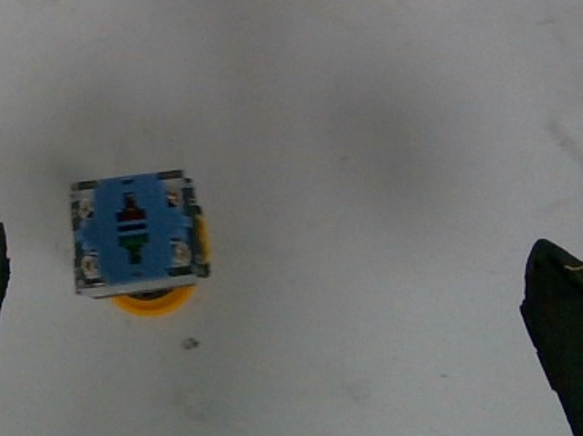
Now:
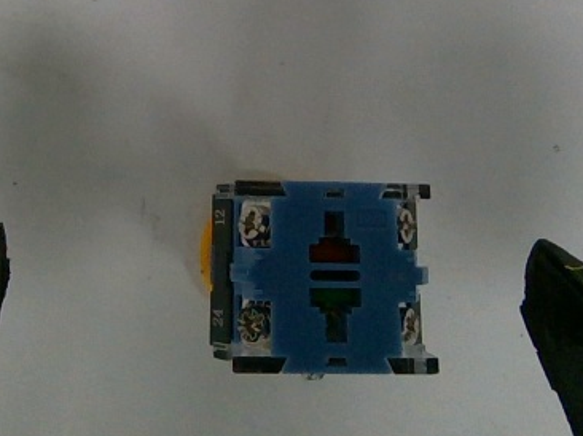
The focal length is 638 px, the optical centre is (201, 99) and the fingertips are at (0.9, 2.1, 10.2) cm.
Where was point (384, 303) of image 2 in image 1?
[162, 238]
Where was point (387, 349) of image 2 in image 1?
[165, 265]
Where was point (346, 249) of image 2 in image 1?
[138, 212]
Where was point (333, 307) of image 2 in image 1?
[133, 245]
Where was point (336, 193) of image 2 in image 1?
[129, 181]
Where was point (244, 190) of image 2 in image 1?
[77, 189]
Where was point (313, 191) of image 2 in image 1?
[115, 182]
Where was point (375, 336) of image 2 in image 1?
[158, 257]
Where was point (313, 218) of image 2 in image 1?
[117, 197]
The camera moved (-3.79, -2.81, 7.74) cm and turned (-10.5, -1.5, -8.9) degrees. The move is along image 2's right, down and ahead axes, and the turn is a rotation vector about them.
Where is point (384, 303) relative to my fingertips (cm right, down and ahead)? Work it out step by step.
Same point in image 1: (162, 238)
Lens distortion: small
With the camera's turn undone = (162, 238) rotated by (10.5, 1.5, 8.9) degrees = (168, 113)
Parallax in x = 168 - 384 = -216 px
Pixels from centre = 168 - 201 = -33 px
Depth = (focal length * move right - pixels from centre * move ahead) / parallax = (638 * (-3.79) - (-33) * 7.74) / (-216) = (-2418.02 - (-255.42)) / (-216) = -2162.6 / (-216) = 10.0 cm
Right of the camera = (x - centre x) * depth / focal length = (384 - 201) * 10.0 / 638 = 2.9 cm
Down from the camera = (y - centre y) * depth / focal length = (303 - 99) * 10.0 / 638 = 3.2 cm
Offset = (right, down, depth) - fingertips = (2.9, 3.2, 10.0) - (0.9, 2.1, 10.2) = (2.0, 1.1, -0.2) cm
Would the fingertips close on that exact spot? maybe
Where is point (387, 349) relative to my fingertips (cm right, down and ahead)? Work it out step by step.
Same point in image 1: (165, 265)
Lens distortion: small
With the camera's turn undone = (165, 265) rotated by (10.5, 1.5, 8.9) degrees = (167, 139)
Parallax in x = 167 - 387 = -220 px
Pixels from centre = 167 - 201 = -34 px
Depth = (focal length * move right - pixels from centre * move ahead) / parallax = (638 * (-3.79) - (-34) * 7.74) / (-220) = (-2418.02 - (-263.16)) / (-220) = -2154.86 / (-220) = 9.8 cm
Right of the camera = (x - centre x) * depth / focal length = (387 - 201) * 9.8 / 638 = 2.9 cm
Down from the camera = (y - centre y) * depth / focal length = (349 - 99) * 9.8 / 638 = 3.8 cm
Offset = (right, down, depth) - fingertips = (2.9, 3.8, 9.8) - (0.9, 2.1, 10.2) = (2.0, 1.7, -0.4) cm
Would the fingertips close on that exact spot? maybe
